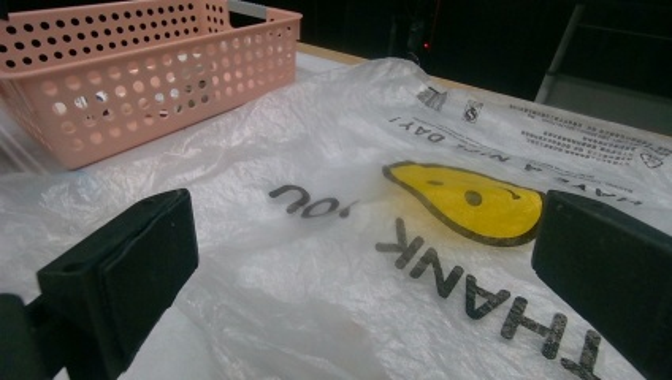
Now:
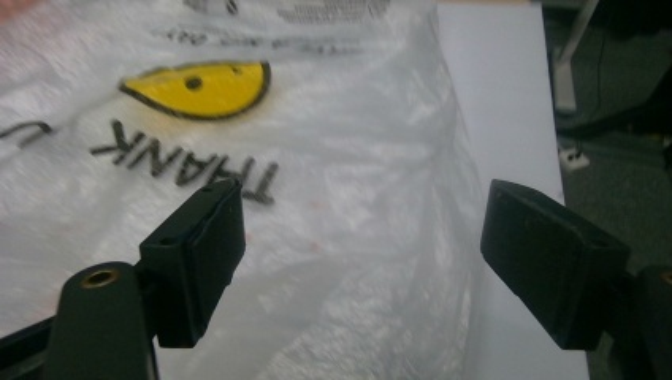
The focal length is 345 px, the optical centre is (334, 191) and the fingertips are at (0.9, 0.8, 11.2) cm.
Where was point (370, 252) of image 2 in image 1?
out of view
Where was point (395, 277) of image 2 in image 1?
out of view
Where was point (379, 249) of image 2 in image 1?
out of view
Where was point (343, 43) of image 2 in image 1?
[609, 187]
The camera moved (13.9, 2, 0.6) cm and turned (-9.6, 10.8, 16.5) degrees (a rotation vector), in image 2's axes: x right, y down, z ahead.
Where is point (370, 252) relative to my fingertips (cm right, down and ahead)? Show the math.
Match in image 1: out of view, so can't triangulate
Depth ≈ 15.9 cm
Right of the camera = (x - centre x) * depth / focal length = (370 - 334) * 15.9 / 345 = 1.7 cm
Down from the camera = (y - centre y) * depth / focal length = (252 - 191) * 15.9 / 345 = 2.8 cm
Offset = (right, down, depth) - fingertips = (1.7, 2.8, 15.9) - (0.9, 0.8, 11.2) = (0.8, 2.0, 4.7) cm
Would closing now pinch that exact spot? no
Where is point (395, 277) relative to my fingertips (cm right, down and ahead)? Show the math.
Match in image 1: out of view, so can't triangulate
Depth ≈ 14.8 cm
Right of the camera = (x - centre x) * depth / focal length = (395 - 334) * 14.8 / 345 = 2.6 cm
Down from the camera = (y - centre y) * depth / focal length = (277 - 191) * 14.8 / 345 = 3.7 cm
Offset = (right, down, depth) - fingertips = (2.6, 3.7, 14.8) - (0.9, 0.8, 11.2) = (1.7, 2.9, 3.6) cm
Would closing now pinch that exact spot? no
